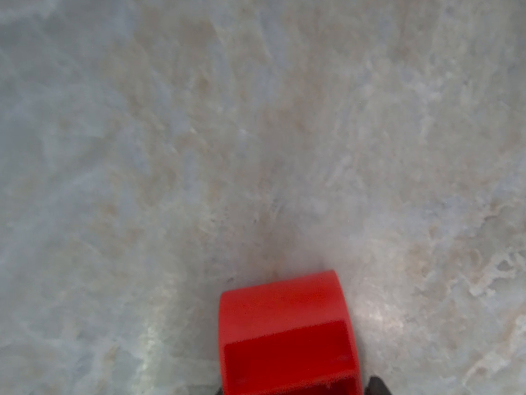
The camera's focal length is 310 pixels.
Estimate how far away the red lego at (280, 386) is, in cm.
6.9
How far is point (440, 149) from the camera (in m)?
0.089
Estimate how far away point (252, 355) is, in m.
0.074
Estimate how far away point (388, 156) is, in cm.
8.8
